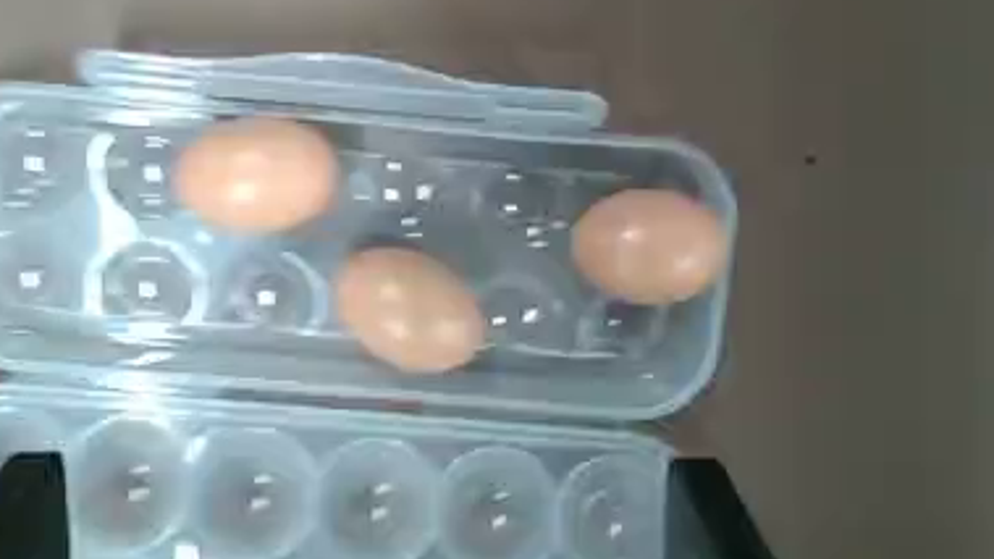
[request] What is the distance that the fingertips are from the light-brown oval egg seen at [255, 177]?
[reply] 21.1 cm.
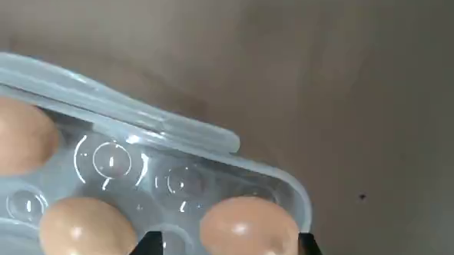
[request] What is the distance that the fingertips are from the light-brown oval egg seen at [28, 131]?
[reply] 12.0 cm.
